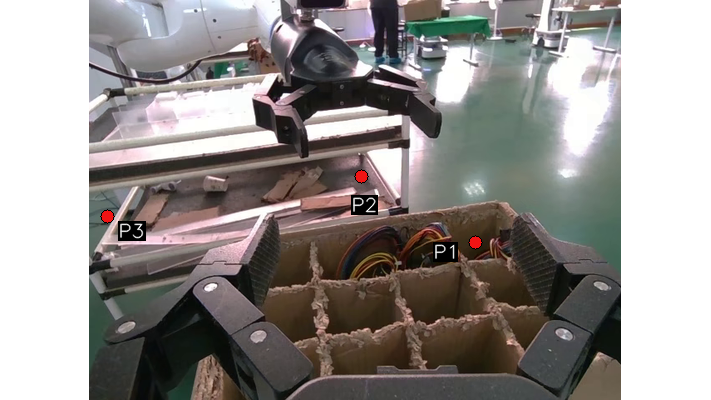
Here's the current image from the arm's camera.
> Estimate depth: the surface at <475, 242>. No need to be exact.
0.5 metres
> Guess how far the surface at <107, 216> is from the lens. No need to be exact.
2.4 metres
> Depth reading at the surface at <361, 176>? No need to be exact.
1.7 metres
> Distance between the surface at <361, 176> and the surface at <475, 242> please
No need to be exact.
1.2 metres
